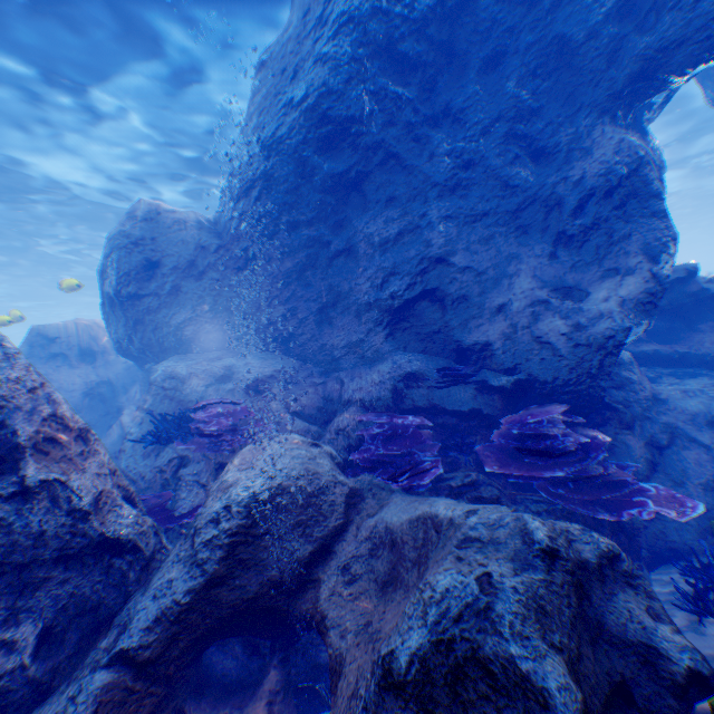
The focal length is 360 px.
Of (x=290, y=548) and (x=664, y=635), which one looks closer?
(x=664, y=635)

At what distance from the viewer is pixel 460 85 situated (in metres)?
6.75

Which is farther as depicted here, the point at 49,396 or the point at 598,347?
the point at 598,347

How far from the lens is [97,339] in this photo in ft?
36.9

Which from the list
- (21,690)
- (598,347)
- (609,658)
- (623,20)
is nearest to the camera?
(609,658)

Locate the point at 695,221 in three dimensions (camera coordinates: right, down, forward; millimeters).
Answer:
(33729, -13503, 35562)

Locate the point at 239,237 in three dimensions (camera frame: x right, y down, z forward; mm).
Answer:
(-2439, -2485, 7398)

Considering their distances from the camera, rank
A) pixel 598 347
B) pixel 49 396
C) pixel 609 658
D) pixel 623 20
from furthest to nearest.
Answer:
pixel 623 20
pixel 598 347
pixel 49 396
pixel 609 658

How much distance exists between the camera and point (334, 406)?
681 centimetres

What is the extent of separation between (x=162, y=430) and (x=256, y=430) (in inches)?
63.6

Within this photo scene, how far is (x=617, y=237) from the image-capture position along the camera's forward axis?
6125 mm

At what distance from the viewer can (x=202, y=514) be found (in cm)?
367

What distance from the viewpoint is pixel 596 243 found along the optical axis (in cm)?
627

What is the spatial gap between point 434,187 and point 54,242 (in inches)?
916

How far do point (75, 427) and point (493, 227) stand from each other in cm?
727

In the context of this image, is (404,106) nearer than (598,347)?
No

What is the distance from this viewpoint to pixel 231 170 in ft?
25.0

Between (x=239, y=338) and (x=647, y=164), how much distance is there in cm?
837

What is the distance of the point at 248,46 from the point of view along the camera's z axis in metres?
9.42

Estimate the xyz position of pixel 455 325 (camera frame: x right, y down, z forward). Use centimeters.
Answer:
(187, -60, 676)

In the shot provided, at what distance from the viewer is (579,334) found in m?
5.52

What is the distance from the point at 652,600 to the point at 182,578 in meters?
4.05

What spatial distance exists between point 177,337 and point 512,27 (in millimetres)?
8852
